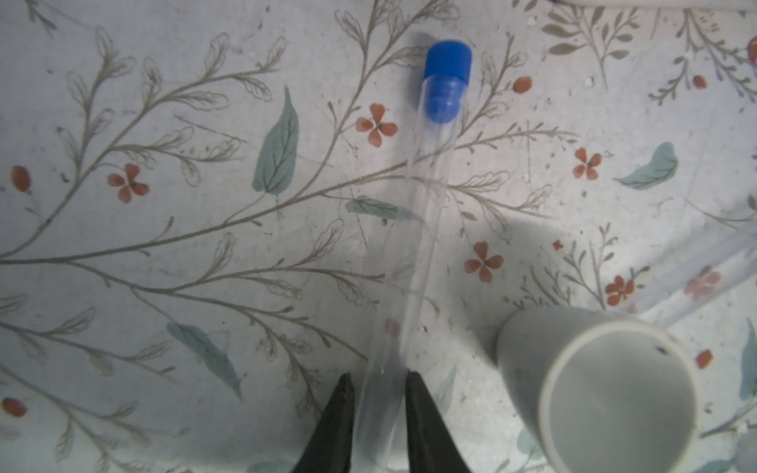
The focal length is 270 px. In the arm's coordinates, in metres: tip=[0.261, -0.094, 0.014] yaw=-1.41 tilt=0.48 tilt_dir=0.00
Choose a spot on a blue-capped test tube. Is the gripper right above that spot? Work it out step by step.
Blue-capped test tube: pixel (390, 355)
Going straight down, the gripper lands at: (376, 387)
Gap right in the image ≈ 0.006 m
Gap up in the image ≈ 0.010 m
Image right, in the arm's axes = (cos(yaw), sin(yaw)) = (cos(-1.41), sin(-1.41)) = (0.160, -0.987)
Image up, in the arm's axes = (-sin(yaw), cos(yaw)) = (0.987, 0.160)
Move = gap right · image right + gap up · image up = 0.006 · (0.160, -0.987) + 0.010 · (0.987, 0.160) = (0.011, -0.004) m
Target = tip + move = (0.261, -0.094) + (0.011, -0.004) = (0.272, -0.098) m
Distance to move = √(0.011² + (-0.004)²) = 0.012 m
Lined up (within 0.02 m)? 0.012 < 0.02, so yes
